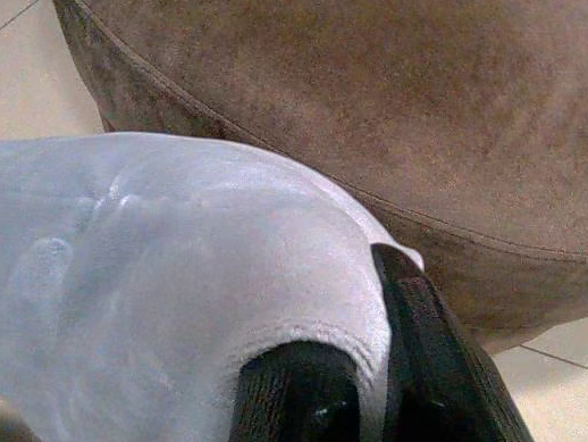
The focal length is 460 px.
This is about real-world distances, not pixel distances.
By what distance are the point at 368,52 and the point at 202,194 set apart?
23.4 cm

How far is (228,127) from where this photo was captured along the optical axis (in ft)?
0.98

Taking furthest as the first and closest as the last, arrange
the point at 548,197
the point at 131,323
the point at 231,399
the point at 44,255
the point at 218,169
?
the point at 548,197
the point at 44,255
the point at 218,169
the point at 131,323
the point at 231,399

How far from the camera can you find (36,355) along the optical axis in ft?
0.40

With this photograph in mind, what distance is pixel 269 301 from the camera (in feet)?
0.21

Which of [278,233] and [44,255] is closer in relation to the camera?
[278,233]

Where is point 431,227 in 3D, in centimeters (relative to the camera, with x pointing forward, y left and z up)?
(29.6, -8.9, -0.5)

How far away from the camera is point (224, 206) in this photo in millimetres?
89

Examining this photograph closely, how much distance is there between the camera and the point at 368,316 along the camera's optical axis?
0.06 metres

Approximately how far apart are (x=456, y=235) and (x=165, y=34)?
0.23 metres

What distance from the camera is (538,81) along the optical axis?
1.019ft

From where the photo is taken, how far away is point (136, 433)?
3.35 inches

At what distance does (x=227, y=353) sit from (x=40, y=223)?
0.343ft

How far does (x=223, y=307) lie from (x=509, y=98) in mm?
293

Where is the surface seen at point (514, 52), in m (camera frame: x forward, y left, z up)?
(0.317, -0.155, 0.118)

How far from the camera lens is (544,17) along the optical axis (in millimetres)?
351

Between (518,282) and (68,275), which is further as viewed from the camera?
(518,282)

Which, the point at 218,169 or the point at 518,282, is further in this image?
the point at 518,282

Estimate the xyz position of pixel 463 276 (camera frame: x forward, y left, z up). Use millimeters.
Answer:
(327, -122, -40)

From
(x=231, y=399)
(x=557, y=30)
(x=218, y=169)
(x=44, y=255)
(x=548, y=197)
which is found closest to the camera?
(x=231, y=399)

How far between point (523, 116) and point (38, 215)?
28.4cm

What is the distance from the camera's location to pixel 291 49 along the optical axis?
0.974 feet

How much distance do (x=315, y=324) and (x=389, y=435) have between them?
0.065 ft
